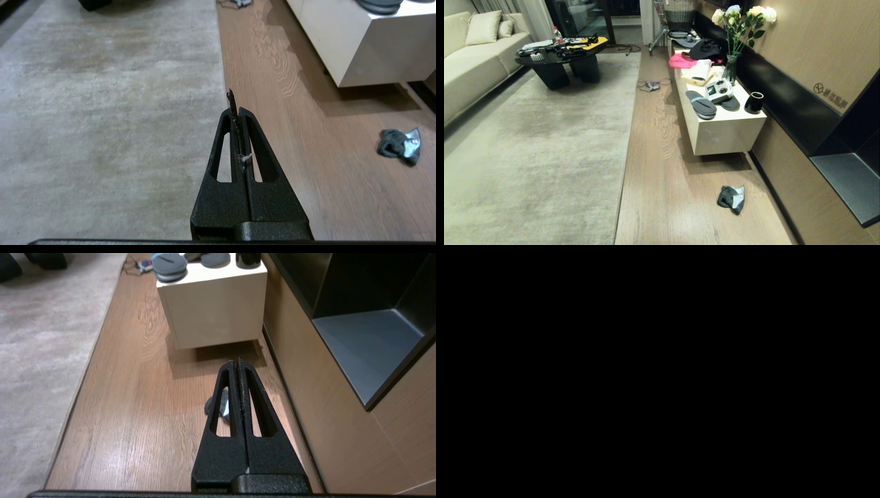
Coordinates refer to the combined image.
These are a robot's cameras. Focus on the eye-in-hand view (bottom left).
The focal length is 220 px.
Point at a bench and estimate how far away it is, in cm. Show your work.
Pixel: (211, 311)
Edge pixels: (163, 307), (265, 293)
Apparent size = √((265 - 163)² + (307 - 293)²) = 103 px
Physical size ≈ 37.0 cm
Distance from the camera = focal length × physical size / apparent size = 220 × 37.0 / 103 = 79.0 cm
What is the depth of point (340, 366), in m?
0.486
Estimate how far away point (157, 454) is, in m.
0.757
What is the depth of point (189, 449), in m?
0.760
